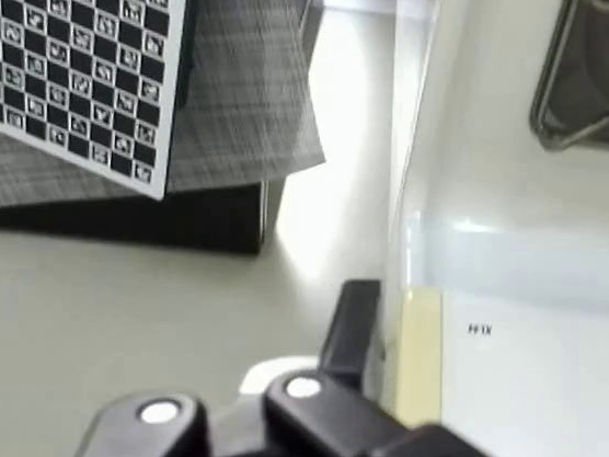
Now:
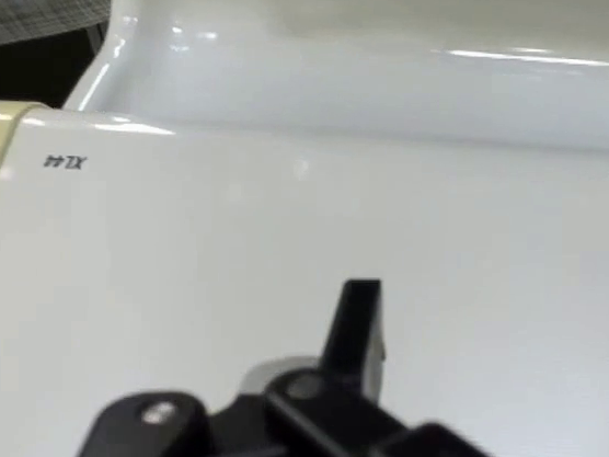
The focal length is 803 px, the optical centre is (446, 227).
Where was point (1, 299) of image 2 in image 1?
[477, 422]
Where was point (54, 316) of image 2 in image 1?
[511, 433]
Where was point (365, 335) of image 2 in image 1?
on the gripper
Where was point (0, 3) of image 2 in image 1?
[197, 161]
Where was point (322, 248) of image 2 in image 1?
out of view
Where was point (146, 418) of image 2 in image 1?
on the gripper
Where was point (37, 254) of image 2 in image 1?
[488, 394]
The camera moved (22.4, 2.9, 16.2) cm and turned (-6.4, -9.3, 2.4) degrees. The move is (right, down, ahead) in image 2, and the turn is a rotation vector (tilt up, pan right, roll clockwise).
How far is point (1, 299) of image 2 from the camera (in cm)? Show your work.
Match in image 1: (477, 422)
Lens distortion: small
Without the rotation = (477, 422) rotated by (6.4, 9.3, -2.4) degrees = (614, 328)
Shift in x = 614 − 1 = 613 px
Pixels from centre = 614 − 446 = 168 px
Depth = (focal length × move right − pixels from centre × move ahead) / shift = (803 × 22.4 − 168 × 16.2) / 613 = (17987.2 − 2721.6) / 613 = 15265.6 / 613 = 24.9 cm
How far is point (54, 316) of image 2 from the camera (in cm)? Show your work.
Match in image 1: (511, 433)
Lens distortion: small
Without the rotation = (511, 433) rotated by (6.4, 9.3, -2.4) degrees = (649, 338)
Shift in x = 649 − 54 = 595 px
Pixels from centre = 649 − 446 = 203 px
Depth = (focal length × move right − pixels from centre × move ahead) / shift = (803 × 22.4 − 203 × 16.2) / 595 = (17987.2 − 3288.6) / 595 = 14698.6 / 595 = 24.7 cm
